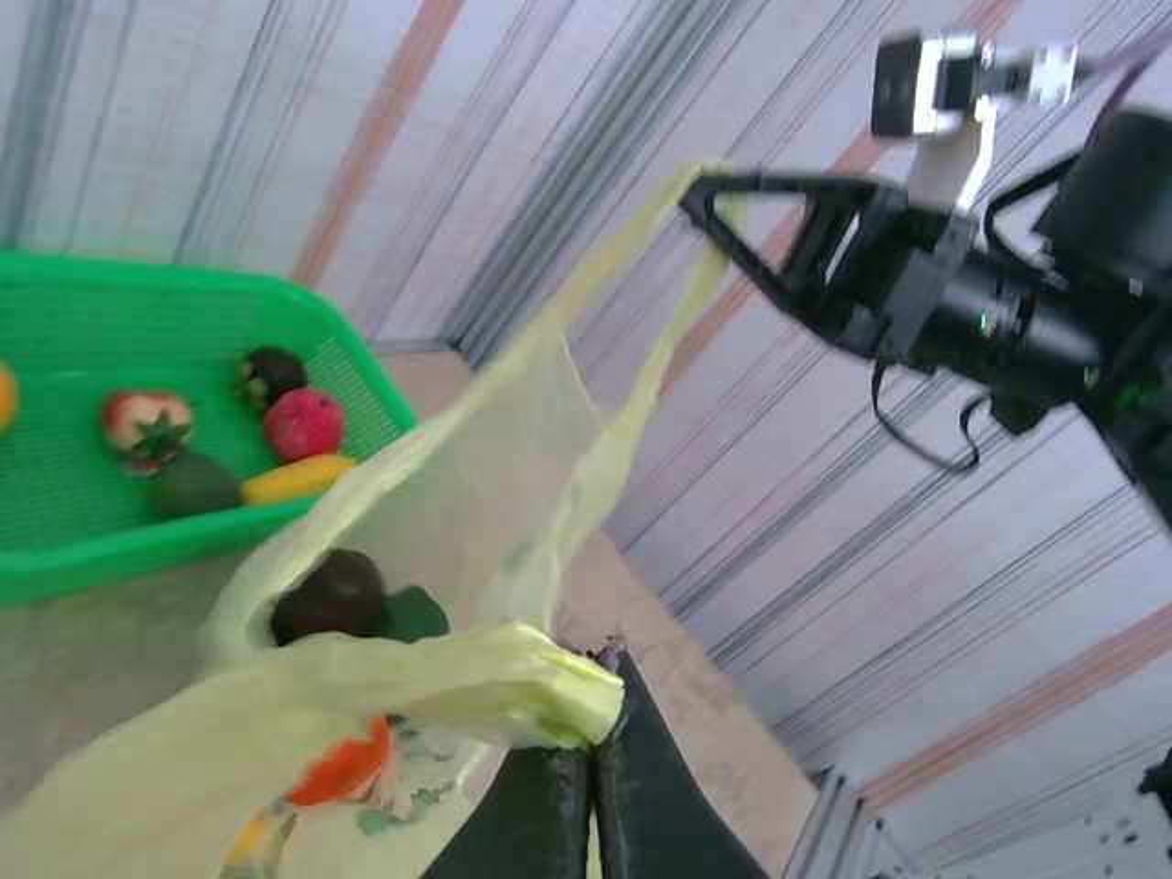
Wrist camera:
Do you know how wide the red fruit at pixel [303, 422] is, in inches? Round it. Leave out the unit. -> 3
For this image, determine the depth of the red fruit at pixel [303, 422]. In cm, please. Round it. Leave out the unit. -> 63
